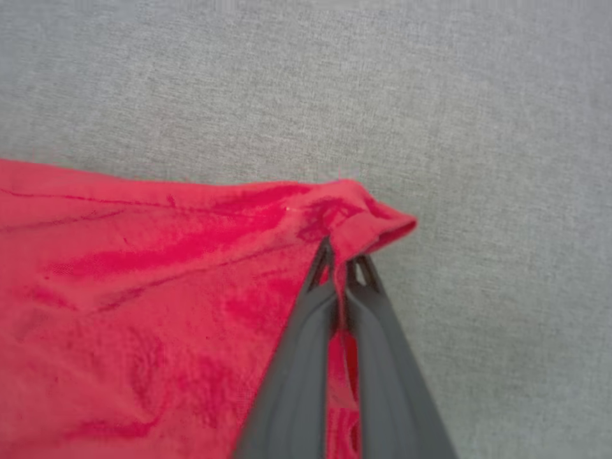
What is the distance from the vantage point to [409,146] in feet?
0.540

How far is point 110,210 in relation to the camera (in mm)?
163

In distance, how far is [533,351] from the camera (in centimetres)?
14.8

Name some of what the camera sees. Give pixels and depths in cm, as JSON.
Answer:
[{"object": "garment", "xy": [122, 299], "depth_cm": 15.8}]

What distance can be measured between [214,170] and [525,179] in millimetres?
167

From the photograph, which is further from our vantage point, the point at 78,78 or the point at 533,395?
the point at 78,78

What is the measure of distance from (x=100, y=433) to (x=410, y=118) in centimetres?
22.2

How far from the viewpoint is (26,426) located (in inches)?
6.17

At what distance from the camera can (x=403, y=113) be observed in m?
0.168

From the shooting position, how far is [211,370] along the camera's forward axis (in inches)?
6.00

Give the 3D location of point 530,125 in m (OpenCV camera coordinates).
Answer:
(0.128, -0.059, 0.164)

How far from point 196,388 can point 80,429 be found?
6.0 cm

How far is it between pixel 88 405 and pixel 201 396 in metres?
0.055

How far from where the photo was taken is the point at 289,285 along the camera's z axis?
0.140 metres

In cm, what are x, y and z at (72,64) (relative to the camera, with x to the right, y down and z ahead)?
(-13.0, -9.2, 18.1)

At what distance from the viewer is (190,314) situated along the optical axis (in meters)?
0.156

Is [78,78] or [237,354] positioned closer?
[237,354]
